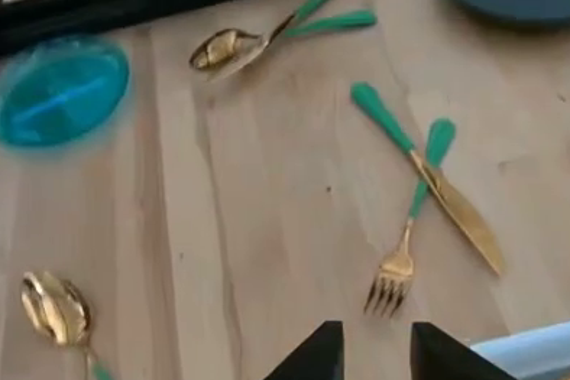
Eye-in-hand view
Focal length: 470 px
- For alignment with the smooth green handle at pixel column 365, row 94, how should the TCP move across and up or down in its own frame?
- right 1.8 cm, up 4.4 cm
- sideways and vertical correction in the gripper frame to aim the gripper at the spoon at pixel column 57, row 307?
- left 22.1 cm, down 10.5 cm
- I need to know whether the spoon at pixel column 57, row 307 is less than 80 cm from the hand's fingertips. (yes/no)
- yes
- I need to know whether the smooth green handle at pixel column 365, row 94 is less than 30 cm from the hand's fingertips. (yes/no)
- no
